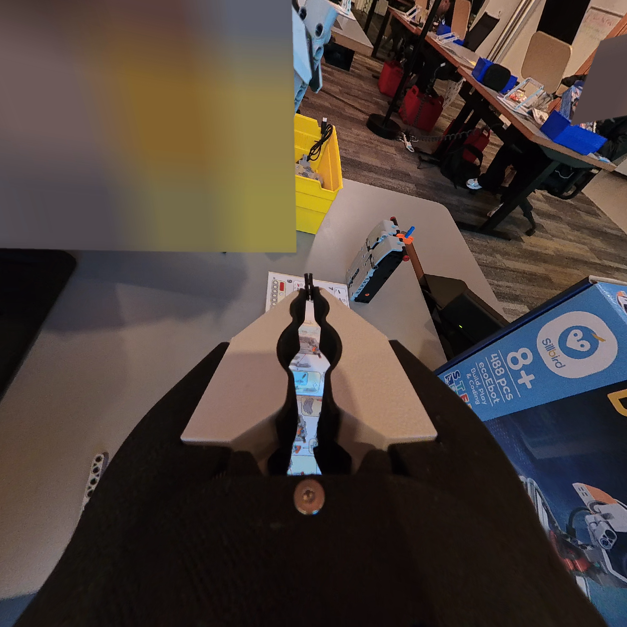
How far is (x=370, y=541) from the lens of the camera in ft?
0.146

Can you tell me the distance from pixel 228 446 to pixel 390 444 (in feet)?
0.128

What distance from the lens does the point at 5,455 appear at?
0.210 meters

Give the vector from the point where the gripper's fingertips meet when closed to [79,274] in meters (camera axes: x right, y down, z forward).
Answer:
(-0.273, -0.032, 0.155)

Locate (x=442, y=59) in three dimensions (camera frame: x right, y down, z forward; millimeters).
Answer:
(1207, -2370, 2459)

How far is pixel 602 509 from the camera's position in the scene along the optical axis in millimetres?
154

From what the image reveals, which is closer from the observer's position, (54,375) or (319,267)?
(54,375)

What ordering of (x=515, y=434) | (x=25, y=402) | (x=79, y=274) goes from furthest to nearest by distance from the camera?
(x=79, y=274), (x=25, y=402), (x=515, y=434)

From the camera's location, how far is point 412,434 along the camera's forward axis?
0.065 meters

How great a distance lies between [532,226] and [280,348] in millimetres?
3167

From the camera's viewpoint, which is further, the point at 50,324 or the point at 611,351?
the point at 50,324

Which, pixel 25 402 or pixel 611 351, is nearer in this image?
pixel 611 351

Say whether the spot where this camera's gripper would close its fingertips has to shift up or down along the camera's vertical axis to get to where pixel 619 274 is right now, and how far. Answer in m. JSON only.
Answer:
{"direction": "up", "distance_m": 0.370}

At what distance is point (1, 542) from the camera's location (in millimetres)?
186

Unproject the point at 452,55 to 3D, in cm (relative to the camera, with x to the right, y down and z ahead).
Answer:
(118.5, -220.3, 224.8)

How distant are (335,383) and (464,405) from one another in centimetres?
3.6

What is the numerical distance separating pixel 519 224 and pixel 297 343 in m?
3.277

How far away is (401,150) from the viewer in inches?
107.07

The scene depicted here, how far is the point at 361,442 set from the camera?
6.8 centimetres

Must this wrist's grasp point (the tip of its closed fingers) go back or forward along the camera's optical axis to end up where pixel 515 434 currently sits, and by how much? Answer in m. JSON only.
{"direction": "forward", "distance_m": 0.056}

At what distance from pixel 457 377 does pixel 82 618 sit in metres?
0.299

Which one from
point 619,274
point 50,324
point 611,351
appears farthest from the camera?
point 619,274

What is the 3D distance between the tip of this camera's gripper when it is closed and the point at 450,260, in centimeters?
50.4

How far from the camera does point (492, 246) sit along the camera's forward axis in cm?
215.2

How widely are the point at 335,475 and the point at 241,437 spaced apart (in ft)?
0.082

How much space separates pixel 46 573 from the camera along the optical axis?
184 mm

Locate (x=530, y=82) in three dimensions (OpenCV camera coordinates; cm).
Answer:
(144.1, -153.2, 174.5)
